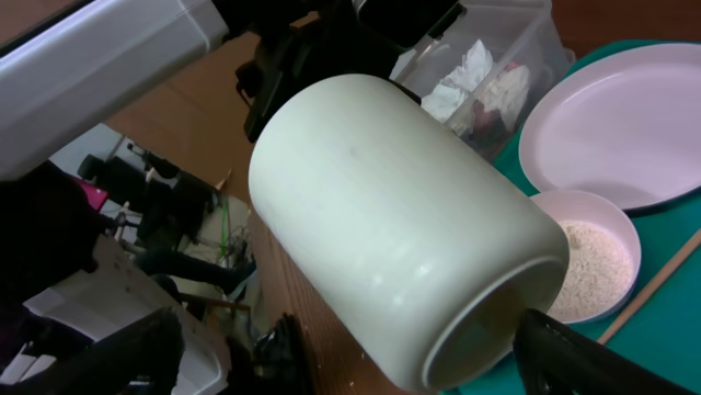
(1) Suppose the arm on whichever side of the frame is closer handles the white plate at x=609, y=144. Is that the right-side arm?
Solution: yes
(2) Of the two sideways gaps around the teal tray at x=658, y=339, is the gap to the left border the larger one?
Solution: yes
